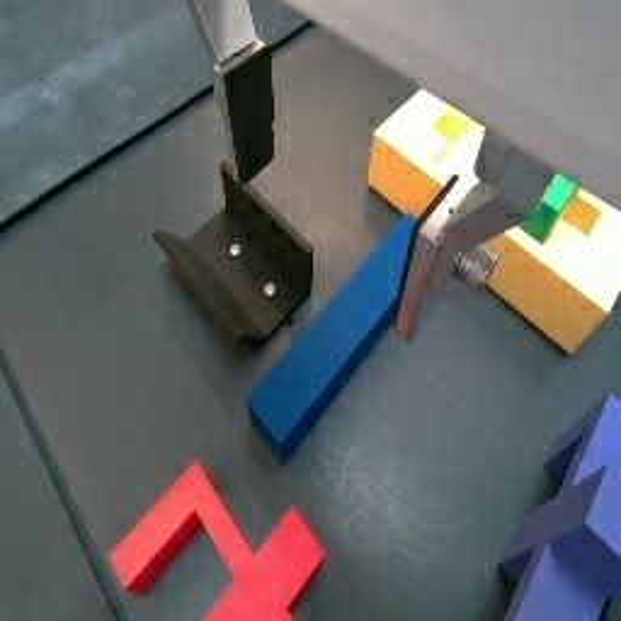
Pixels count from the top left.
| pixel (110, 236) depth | 0.389 metres. |
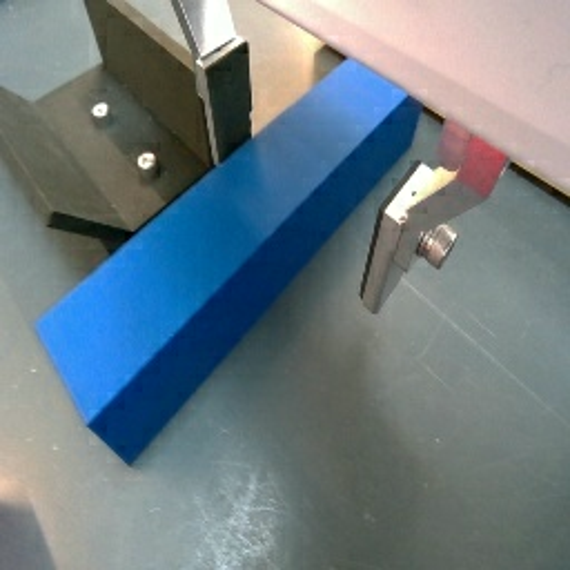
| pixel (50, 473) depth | 0.130 metres. |
